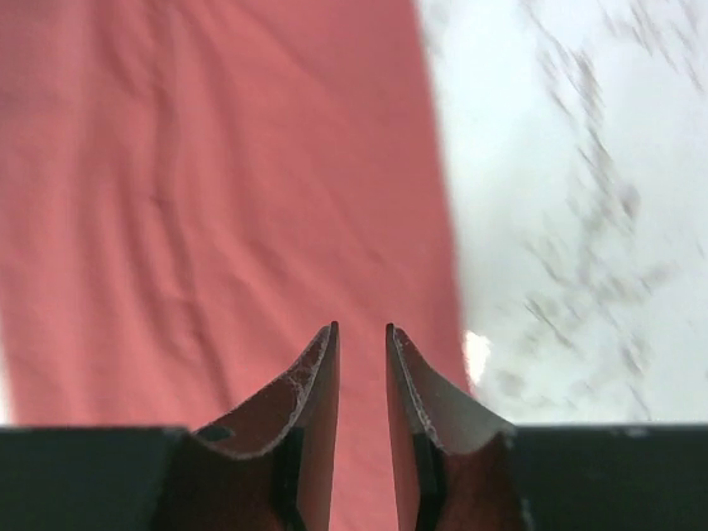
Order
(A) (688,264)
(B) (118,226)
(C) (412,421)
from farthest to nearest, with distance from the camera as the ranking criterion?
(B) (118,226), (A) (688,264), (C) (412,421)

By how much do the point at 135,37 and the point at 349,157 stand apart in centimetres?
12.8

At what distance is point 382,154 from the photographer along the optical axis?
0.243 m

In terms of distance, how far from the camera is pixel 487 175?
240 millimetres

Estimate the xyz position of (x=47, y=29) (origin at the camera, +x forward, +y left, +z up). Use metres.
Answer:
(0.261, 0.160, 0.123)

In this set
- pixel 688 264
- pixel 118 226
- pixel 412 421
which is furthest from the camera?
pixel 118 226

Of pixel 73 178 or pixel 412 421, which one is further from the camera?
pixel 73 178

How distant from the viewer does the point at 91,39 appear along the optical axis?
25.9 cm

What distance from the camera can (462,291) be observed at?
0.799 feet

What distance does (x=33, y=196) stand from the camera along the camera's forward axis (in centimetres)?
26.1

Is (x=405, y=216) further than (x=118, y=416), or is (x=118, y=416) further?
(x=118, y=416)

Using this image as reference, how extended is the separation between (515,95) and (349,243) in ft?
0.354

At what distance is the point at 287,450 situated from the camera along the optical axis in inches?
2.53

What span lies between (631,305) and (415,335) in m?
0.106

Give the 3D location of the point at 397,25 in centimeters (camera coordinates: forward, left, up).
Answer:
(24.2, -2.2, 11.8)

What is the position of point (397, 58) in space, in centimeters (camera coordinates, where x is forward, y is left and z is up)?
(24.3, -2.2, 10.2)

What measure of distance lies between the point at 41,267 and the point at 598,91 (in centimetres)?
29.6

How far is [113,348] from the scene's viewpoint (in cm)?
26.0

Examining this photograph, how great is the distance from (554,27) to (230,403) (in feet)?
0.806

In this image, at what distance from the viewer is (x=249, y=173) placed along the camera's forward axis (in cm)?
24.7

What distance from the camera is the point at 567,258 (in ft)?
0.780

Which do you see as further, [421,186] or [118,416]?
[118,416]

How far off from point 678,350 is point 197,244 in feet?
0.795
